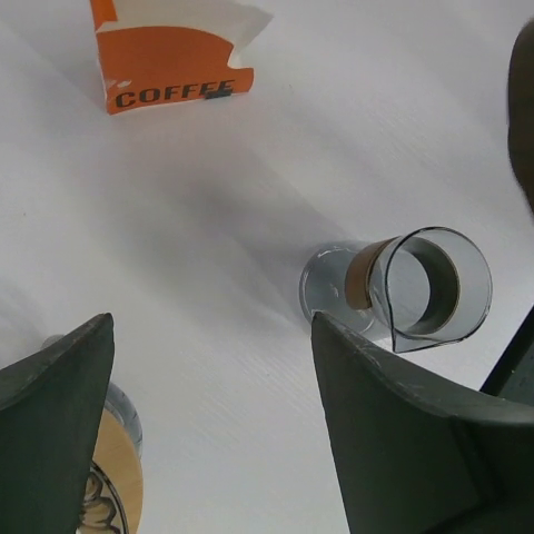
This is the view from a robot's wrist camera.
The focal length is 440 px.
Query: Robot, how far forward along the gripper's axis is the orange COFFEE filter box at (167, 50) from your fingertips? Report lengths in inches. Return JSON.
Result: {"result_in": 8.3}
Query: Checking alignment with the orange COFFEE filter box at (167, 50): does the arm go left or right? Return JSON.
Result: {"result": "left"}
